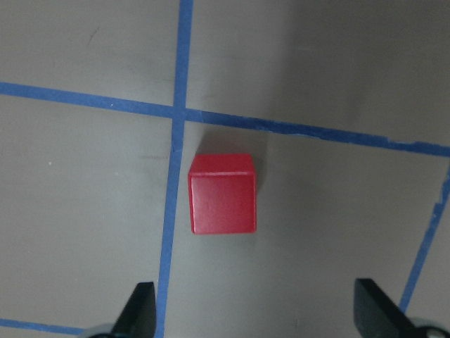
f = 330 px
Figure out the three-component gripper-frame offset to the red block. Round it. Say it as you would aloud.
Two centimetres to the left, four centimetres up, eight centimetres forward
